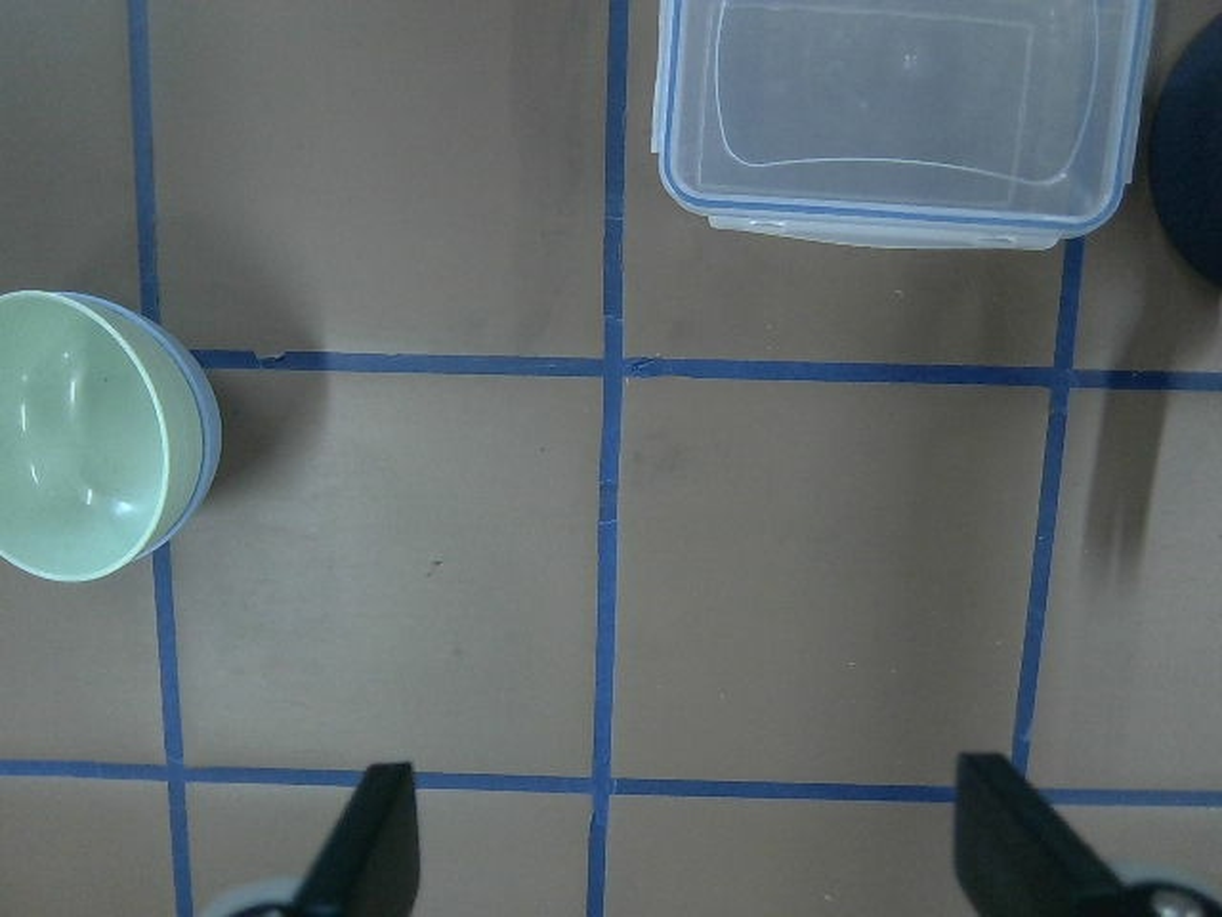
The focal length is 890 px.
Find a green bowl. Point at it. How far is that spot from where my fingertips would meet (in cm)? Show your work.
Where the fingertips would meet: at (680, 778), depth ≈ 16.0 cm
Green bowl: at (100, 409), depth ≈ 46.7 cm
Ahead = object depth − fingertip depth = 46.7 − 16.0 = 30.7 cm
Right of the fingertips ≈ -28.3 cm
Down from the fingertips ≈ -8.3 cm
Straight-line distance = √(ahead² + right² + down²) = √(30.7² + (-28.3)² + (-8.3)²) = 42.6 cm
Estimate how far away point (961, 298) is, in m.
0.463
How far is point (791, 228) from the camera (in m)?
0.393
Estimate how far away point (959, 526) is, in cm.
48.2
